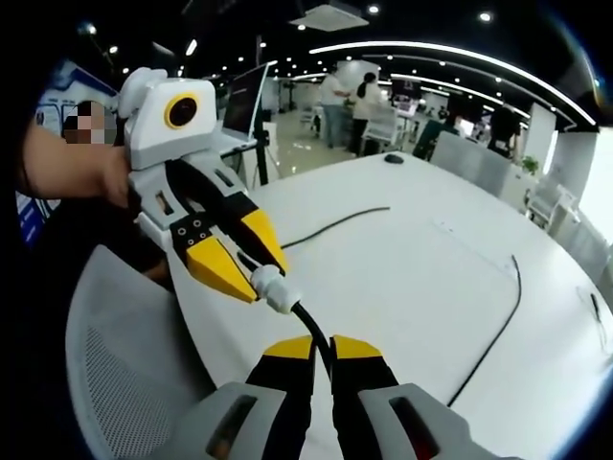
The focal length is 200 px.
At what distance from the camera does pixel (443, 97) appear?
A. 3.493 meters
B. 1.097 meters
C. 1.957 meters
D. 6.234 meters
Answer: A
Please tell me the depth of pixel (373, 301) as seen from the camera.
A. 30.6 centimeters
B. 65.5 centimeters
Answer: A
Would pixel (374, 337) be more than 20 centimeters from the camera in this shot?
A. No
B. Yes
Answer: B
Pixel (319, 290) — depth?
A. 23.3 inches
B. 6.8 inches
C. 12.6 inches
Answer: C
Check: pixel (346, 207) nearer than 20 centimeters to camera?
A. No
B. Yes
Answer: A
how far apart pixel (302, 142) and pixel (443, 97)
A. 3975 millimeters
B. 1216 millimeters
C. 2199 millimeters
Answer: A
